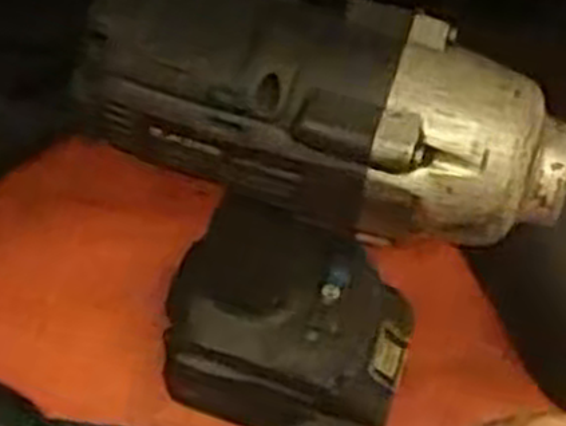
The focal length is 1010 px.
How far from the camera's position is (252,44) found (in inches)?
12.39

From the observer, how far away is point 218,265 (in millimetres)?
471

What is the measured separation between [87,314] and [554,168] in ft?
1.012

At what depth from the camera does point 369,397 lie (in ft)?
1.590

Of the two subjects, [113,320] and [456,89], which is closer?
[456,89]

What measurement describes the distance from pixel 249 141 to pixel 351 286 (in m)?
0.172

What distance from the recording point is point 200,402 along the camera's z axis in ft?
1.710

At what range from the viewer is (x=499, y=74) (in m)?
0.318

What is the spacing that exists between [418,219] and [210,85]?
0.077 m

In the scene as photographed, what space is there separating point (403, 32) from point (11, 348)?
0.313 metres

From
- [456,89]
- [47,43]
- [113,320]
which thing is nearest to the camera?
[456,89]

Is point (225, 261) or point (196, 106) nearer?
point (196, 106)

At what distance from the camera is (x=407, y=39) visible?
321 millimetres

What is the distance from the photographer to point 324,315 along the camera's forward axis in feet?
1.534

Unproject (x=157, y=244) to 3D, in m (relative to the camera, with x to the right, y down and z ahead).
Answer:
(-0.070, 0.017, 0.561)

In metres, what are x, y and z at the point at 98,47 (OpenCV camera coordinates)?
(-0.060, -0.054, 0.324)

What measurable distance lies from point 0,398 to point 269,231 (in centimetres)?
15.6

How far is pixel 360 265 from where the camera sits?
1.576 ft

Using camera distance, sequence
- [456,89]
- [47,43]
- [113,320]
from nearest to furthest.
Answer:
[456,89], [47,43], [113,320]

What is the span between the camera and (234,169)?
0.330 meters

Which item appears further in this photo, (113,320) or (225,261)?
(113,320)

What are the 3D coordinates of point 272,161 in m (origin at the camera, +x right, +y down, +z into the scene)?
(-0.003, -0.016, 0.319)
